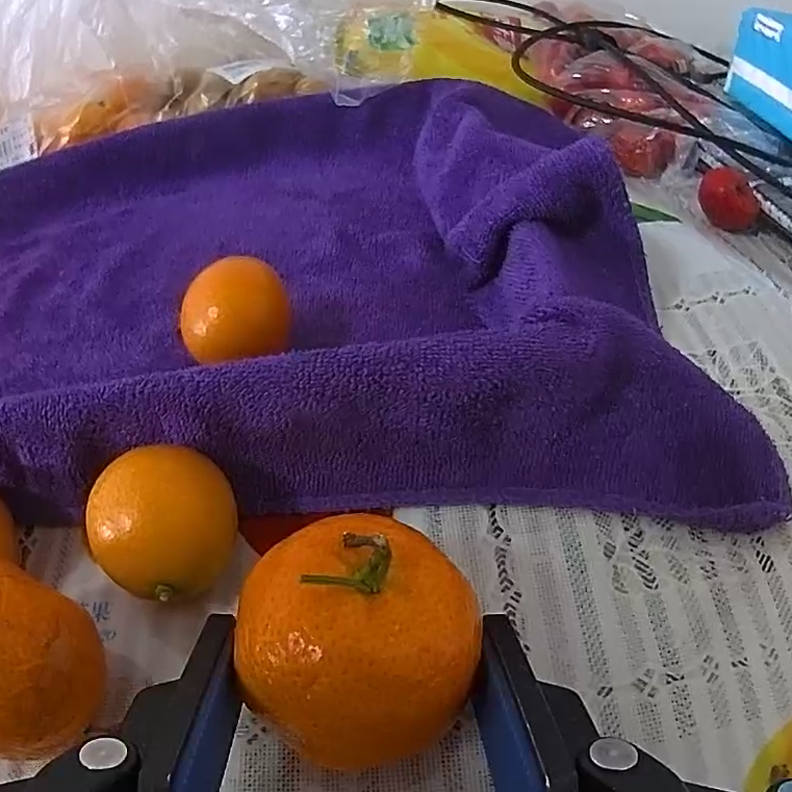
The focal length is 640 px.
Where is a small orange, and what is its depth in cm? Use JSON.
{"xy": [359, 628], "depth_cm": 9.7}
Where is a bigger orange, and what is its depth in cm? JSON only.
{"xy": [7, 670], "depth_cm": 9.7}
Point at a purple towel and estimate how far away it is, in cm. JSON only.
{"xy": [481, 351], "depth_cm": 12.6}
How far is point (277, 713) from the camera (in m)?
0.098
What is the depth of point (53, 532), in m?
0.158
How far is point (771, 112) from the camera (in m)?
0.230
